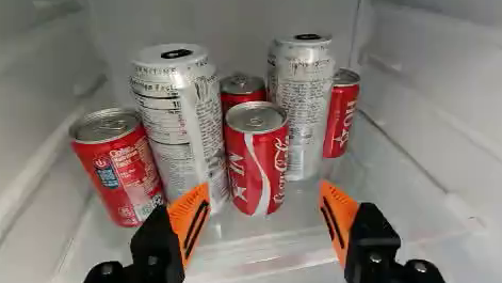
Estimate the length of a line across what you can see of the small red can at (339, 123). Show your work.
Real span ~ 10.8 cm
Opposite edges: (335, 156), (348, 70)
Span in the image = sqrt((348 - 335)**2 + (156 - 70)**2) = 87 px
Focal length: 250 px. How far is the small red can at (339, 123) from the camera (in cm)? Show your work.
Distance = focal length * real span / span in the image = 250 * 10.8 / 87 = 31.0 cm
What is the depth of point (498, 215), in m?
0.233
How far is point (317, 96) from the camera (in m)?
0.240
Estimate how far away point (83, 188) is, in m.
0.269
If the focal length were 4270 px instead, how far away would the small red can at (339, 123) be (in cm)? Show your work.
Distance = focal length * real span / span in the image = 4270 * 10.8 / 87 = 530.1 cm
